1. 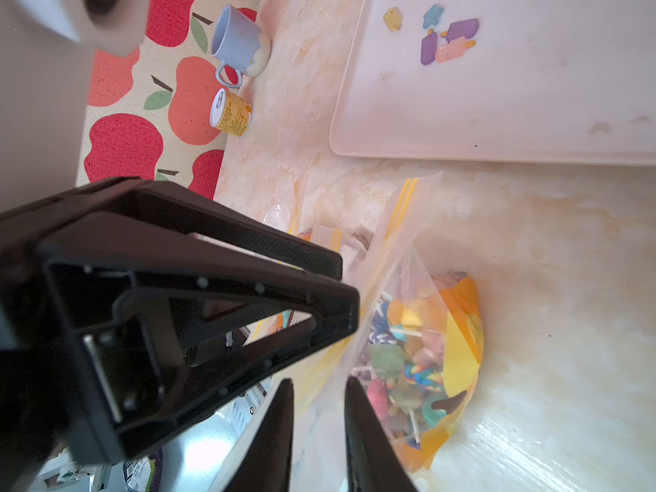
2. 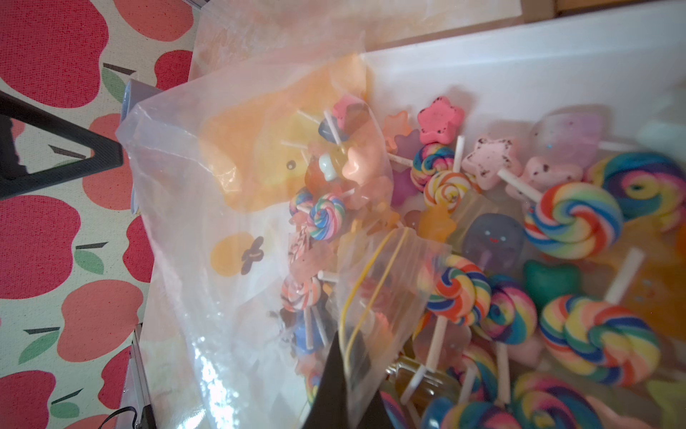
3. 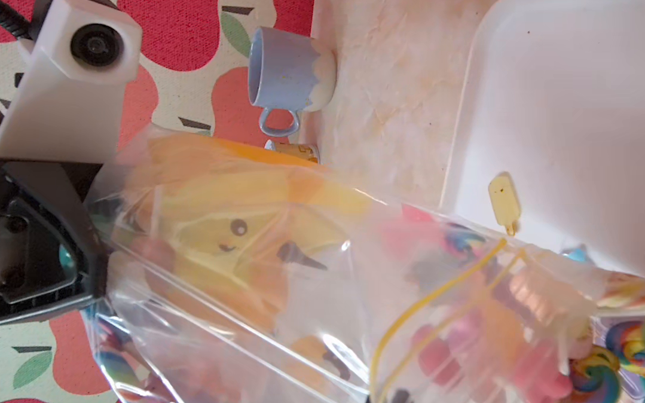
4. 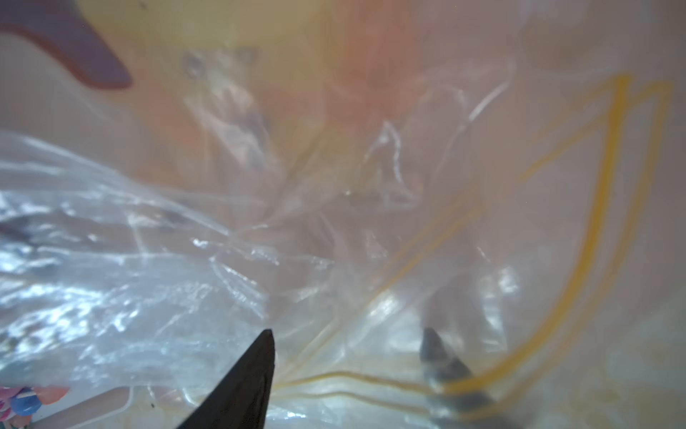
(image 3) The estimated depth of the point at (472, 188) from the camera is twenty-six centimetres.
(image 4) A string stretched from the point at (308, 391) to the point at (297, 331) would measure four centimetres.
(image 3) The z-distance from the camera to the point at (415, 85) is thirty-three centimetres.
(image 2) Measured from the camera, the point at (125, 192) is fifty-two centimetres away.
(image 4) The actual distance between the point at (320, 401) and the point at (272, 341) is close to six centimetres.
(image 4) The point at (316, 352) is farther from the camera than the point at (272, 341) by three centimetres.
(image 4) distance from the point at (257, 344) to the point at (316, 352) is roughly five centimetres
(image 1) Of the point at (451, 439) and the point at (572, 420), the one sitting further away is the point at (451, 439).
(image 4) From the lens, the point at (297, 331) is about twelve centimetres away.
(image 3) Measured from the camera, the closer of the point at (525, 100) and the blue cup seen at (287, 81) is the point at (525, 100).
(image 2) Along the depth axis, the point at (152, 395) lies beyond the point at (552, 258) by thirty-five centimetres.
